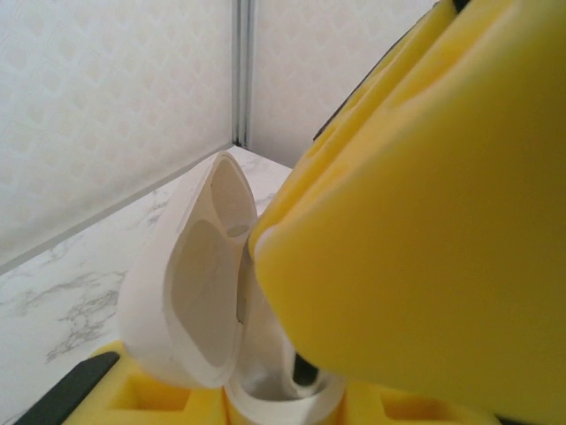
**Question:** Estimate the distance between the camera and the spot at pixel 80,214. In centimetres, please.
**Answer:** 59.7 cm.

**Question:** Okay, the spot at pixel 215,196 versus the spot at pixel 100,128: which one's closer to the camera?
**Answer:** The spot at pixel 215,196.

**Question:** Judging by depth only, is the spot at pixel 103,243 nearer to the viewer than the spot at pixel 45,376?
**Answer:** No.

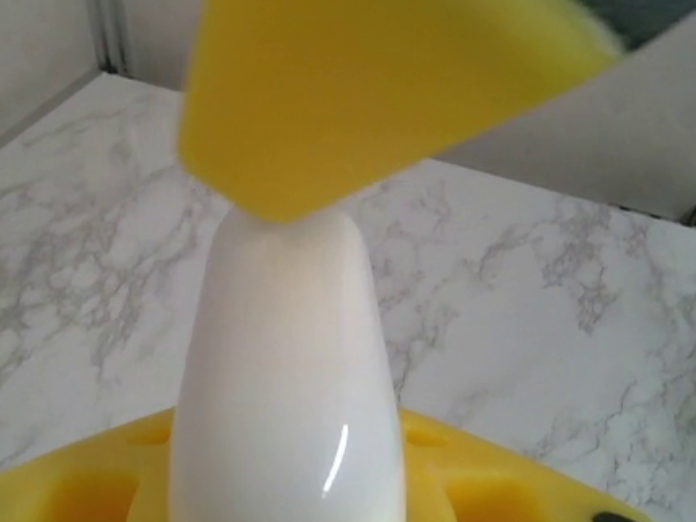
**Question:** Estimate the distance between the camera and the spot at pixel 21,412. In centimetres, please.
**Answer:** 42.8 cm.

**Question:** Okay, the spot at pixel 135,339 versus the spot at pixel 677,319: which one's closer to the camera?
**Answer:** The spot at pixel 135,339.

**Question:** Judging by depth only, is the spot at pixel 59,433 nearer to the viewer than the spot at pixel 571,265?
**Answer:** Yes.

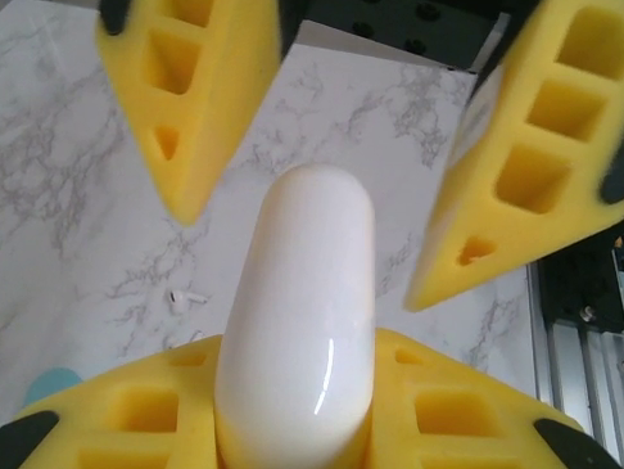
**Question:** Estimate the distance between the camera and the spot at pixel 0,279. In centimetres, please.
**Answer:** 43.6 cm.

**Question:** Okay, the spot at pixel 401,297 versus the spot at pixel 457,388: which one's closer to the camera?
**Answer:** The spot at pixel 457,388.

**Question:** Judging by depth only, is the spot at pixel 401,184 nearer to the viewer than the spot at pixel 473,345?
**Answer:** No.

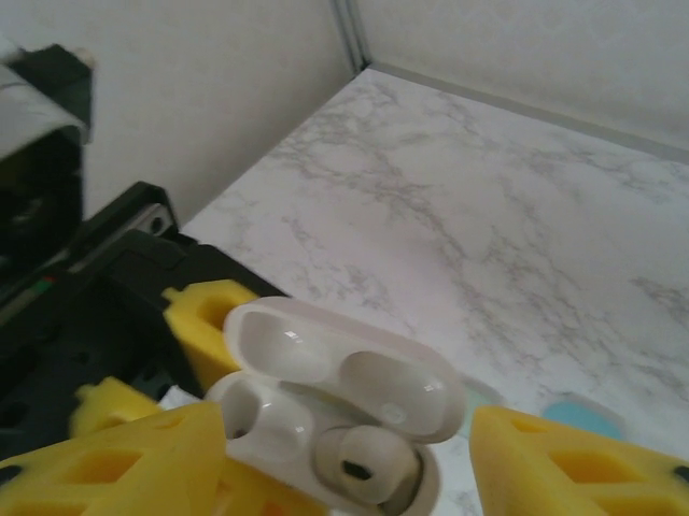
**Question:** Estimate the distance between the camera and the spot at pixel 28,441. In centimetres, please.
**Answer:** 9.1 cm.

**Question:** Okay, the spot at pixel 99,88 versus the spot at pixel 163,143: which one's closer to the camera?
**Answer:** The spot at pixel 99,88.

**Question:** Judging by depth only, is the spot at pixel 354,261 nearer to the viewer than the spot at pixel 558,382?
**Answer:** No.

